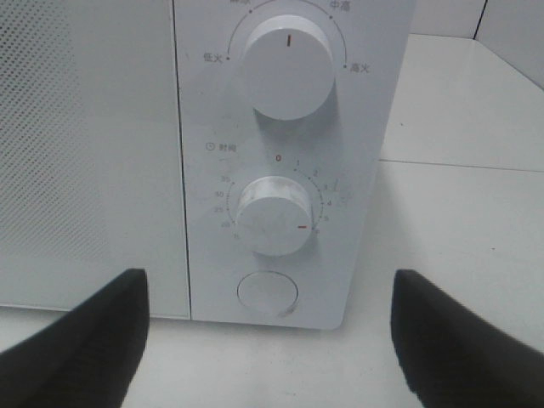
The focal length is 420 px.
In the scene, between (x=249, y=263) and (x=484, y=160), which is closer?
(x=249, y=263)

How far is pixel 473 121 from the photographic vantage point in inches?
23.45

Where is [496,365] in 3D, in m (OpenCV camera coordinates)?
(0.039, 0.031, 0.074)

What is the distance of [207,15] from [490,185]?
396 mm

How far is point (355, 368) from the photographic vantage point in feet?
0.868

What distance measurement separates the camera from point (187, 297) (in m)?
0.256

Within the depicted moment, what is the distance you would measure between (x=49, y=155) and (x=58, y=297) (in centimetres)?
10.0

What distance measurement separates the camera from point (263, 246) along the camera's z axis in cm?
21.0

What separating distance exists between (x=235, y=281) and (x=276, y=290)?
0.024m

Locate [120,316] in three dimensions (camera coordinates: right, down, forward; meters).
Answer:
(-0.034, 0.029, 0.096)

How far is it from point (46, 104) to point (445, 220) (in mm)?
344

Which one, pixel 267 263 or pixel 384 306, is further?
pixel 384 306

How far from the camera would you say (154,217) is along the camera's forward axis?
224 millimetres

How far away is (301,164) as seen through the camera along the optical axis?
202 millimetres

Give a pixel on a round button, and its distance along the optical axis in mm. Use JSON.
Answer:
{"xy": [268, 293], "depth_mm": 251}

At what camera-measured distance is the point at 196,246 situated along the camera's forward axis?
0.766 ft

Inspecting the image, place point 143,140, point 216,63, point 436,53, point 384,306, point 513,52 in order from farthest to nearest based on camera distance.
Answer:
point 436,53
point 513,52
point 384,306
point 143,140
point 216,63

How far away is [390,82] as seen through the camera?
18.0 centimetres
